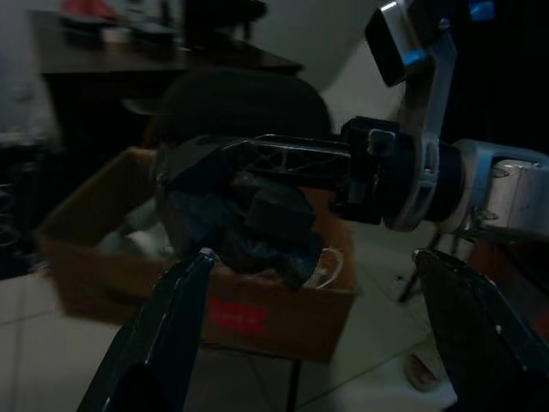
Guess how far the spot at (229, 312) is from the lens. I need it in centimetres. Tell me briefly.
Around 48.4 centimeters.
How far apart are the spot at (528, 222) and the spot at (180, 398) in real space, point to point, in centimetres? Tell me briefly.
17.5 centimeters
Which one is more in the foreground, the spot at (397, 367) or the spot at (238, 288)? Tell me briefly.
The spot at (238, 288) is closer.
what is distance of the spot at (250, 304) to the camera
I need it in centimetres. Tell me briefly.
It's about 47.1 centimeters away.
